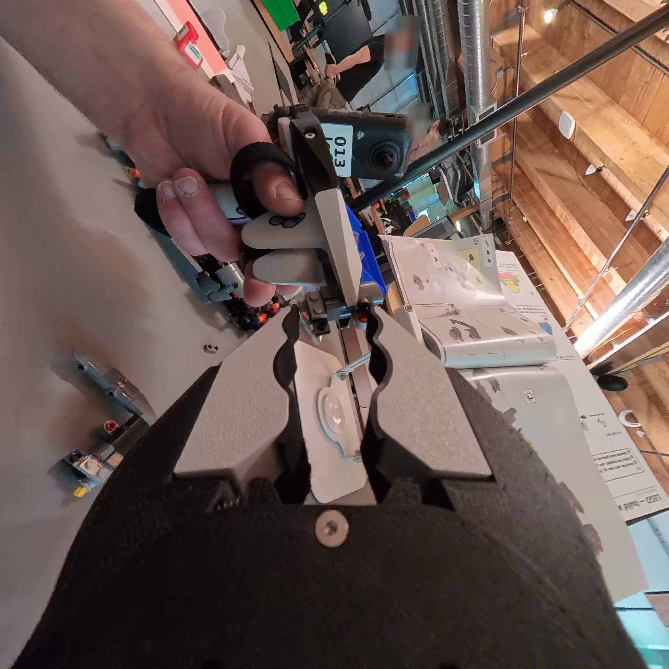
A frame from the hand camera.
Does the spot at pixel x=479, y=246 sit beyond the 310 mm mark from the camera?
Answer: yes
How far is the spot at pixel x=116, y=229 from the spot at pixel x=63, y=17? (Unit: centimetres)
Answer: It comes to 12.9 cm.
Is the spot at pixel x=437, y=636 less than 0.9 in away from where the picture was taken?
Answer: no
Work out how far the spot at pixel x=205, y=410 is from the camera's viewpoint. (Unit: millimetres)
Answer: 76 mm, roughly.
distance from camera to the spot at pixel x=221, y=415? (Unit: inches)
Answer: Looks like 2.9 in.
